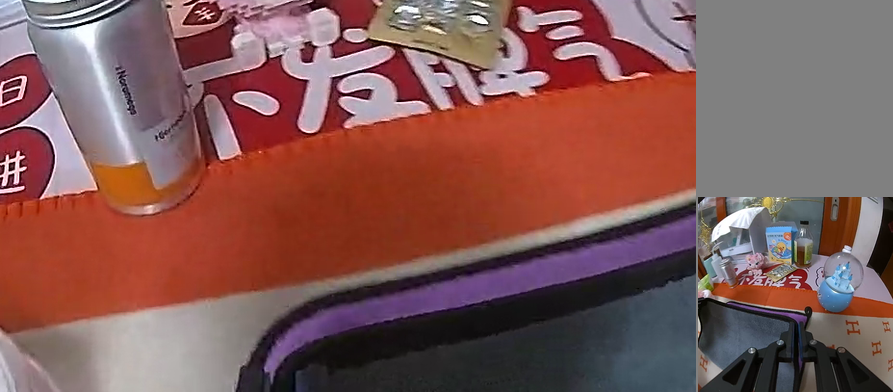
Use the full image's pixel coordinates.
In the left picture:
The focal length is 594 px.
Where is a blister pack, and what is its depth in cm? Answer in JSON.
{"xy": [446, 7], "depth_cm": 31.8}
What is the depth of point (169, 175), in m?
0.249
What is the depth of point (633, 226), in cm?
22.8
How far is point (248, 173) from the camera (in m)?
0.271
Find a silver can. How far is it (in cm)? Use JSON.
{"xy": [119, 73], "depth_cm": 20.3}
